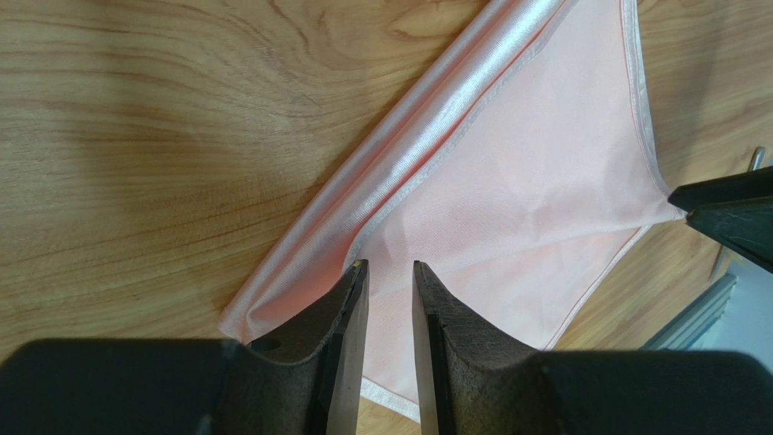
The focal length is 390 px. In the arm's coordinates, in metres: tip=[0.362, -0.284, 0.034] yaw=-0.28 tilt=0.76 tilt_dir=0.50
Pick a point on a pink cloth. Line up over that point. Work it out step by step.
Pink cloth: pixel (500, 186)
Where the gripper would land: (361, 250)
Error right in the image ≈ 0.083 m
Error up in the image ≈ 0.016 m
Image right, in the arm's axes = (cos(yaw), sin(yaw)) = (cos(-0.28), sin(-0.28)) = (0.961, -0.276)
Image up, in the arm's axes = (-sin(yaw), cos(yaw)) = (0.276, 0.961)
Move = error right · image right + error up · image up = 0.083 · (0.961, -0.276) + 0.016 · (0.276, 0.961) = (0.084, -0.008) m
New position = tip + move = (0.362, -0.284) + (0.084, -0.008) = (0.446, -0.292) m
Length of the move = √(0.084² + (-0.008)²) = 0.084 m
Lined up already (within 0.02 m)? 0.084 ≥ 0.02, so no
